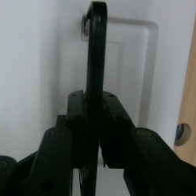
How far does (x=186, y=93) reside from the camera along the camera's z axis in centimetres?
36.0

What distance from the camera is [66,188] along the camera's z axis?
4.8 centimetres

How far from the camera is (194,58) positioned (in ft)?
1.133

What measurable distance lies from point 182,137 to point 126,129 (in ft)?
1.180

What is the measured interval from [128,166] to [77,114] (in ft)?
0.101

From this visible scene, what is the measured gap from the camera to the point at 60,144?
2.58 inches

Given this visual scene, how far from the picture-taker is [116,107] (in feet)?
0.297

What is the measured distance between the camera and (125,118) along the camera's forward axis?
0.081 metres

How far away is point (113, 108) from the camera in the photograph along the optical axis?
0.290 feet

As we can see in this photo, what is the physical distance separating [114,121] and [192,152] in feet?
1.294

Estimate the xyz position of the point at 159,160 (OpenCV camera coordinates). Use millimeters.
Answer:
(20, 20, 61)

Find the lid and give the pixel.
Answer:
[1,82]

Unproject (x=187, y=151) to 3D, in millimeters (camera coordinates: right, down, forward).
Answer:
(186, 113, 401)

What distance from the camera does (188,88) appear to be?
14.10 inches
